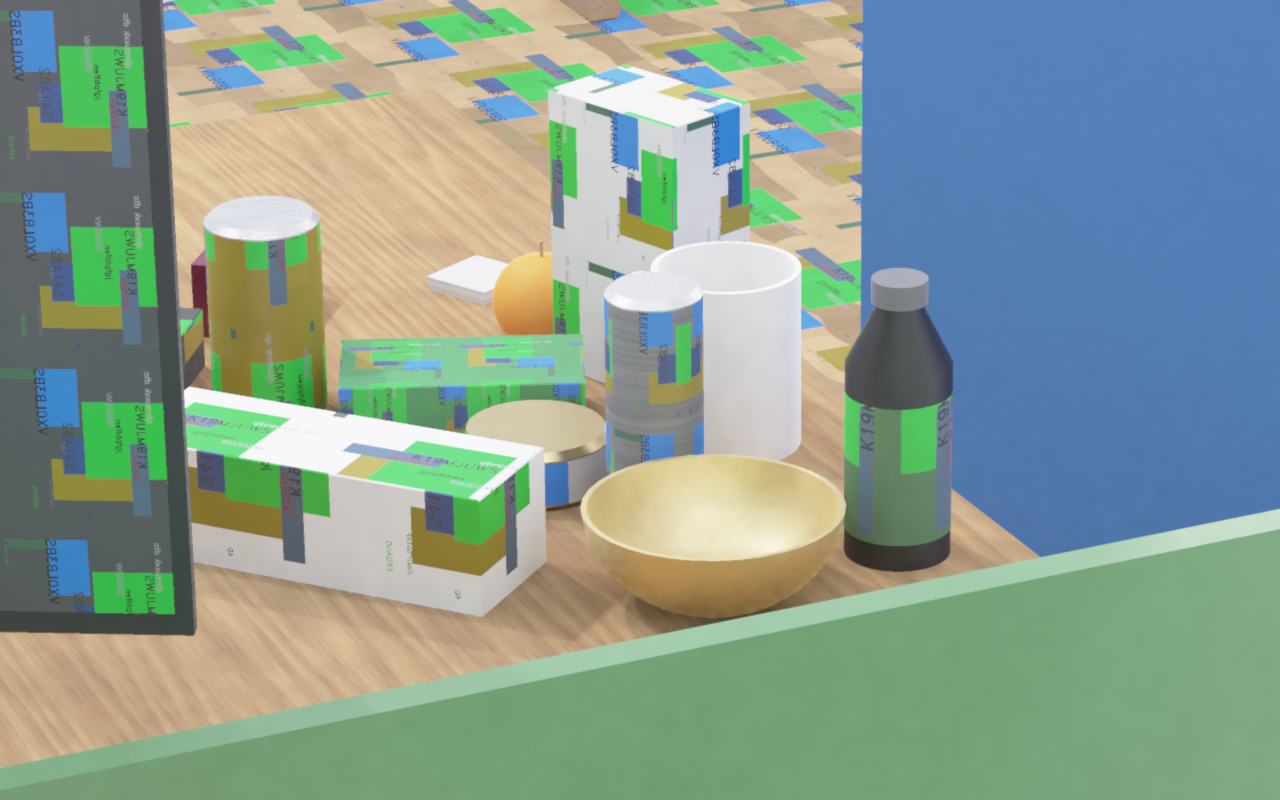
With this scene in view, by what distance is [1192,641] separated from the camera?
211.6cm

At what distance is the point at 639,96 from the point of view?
2.580 meters

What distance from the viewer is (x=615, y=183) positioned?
257.6cm

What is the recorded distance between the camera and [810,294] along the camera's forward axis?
16.449 feet

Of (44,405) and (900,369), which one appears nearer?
(44,405)

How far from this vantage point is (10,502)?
6.981ft

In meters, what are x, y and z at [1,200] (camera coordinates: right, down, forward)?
(-0.294, -0.092, 2.070)

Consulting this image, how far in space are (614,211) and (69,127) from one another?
0.584m

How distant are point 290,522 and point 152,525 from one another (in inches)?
9.60

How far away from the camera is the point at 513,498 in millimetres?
2348

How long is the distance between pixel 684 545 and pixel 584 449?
0.097 metres

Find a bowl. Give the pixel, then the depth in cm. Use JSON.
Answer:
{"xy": [713, 531], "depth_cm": 240.0}

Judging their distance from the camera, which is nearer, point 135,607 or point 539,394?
point 135,607

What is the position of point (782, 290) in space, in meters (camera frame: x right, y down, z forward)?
(0.079, -0.061, 2.487)

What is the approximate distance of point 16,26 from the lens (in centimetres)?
203.7

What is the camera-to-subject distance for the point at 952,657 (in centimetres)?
206.2

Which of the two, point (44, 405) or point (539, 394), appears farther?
point (539, 394)

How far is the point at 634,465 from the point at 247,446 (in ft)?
0.675
